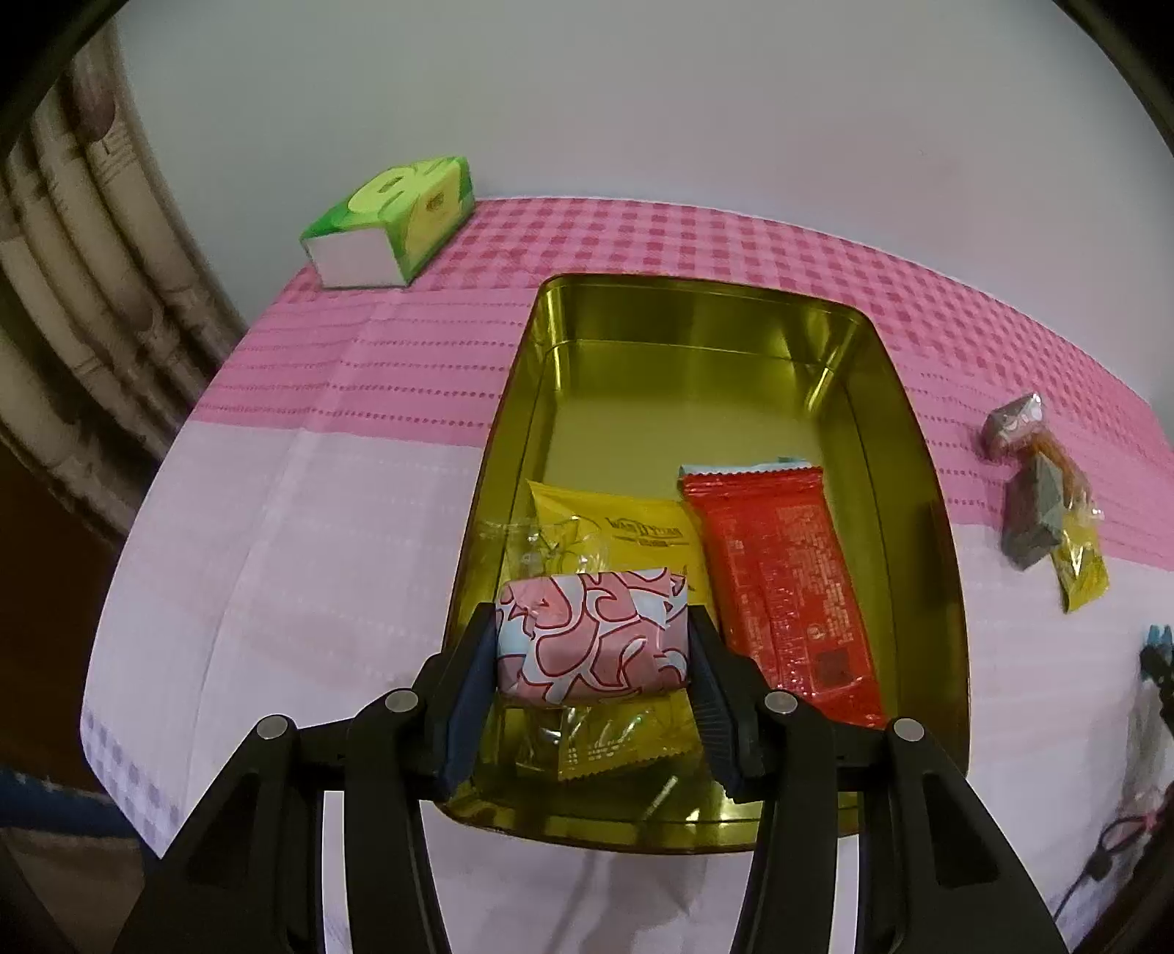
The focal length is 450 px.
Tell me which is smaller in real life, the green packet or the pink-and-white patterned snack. the pink-and-white patterned snack
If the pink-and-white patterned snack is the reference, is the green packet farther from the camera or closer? farther
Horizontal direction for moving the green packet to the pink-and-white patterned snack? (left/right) right
